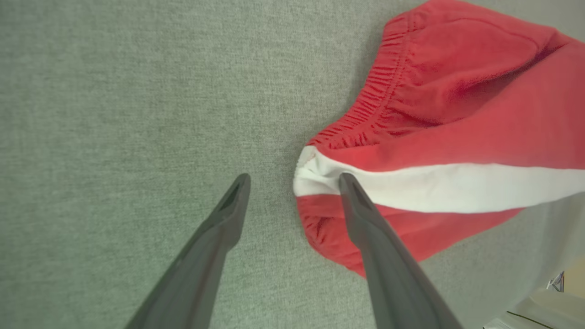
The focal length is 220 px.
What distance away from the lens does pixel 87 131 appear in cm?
9.5

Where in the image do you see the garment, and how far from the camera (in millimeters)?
(457, 137), 107 millimeters

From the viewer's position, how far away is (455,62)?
0.394 feet

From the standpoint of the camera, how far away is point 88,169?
95 mm

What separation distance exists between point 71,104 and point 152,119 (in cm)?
3.3

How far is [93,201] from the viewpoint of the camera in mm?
96

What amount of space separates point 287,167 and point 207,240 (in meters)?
0.063

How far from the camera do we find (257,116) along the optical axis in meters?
0.120

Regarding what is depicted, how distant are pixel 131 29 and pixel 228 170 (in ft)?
0.263

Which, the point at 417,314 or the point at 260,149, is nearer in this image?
the point at 417,314

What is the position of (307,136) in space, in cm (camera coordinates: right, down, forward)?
(0.8, -2.2, 13.0)

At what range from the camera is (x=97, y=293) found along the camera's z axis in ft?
0.320

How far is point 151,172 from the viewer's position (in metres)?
0.104

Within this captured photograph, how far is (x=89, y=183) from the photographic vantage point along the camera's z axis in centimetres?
9.6

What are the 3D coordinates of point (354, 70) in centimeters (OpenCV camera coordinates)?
(3.9, -6.7, 14.2)

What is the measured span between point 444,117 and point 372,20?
0.085 metres

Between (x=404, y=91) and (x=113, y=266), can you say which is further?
(x=404, y=91)
